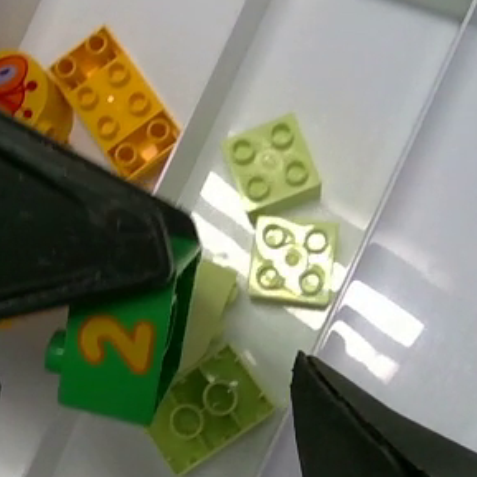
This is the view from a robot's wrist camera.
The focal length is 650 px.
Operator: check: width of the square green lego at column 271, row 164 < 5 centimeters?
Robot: Yes.
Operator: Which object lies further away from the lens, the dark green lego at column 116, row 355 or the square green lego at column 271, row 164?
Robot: The square green lego.
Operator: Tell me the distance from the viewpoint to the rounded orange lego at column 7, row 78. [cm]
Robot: 26.5 centimeters.
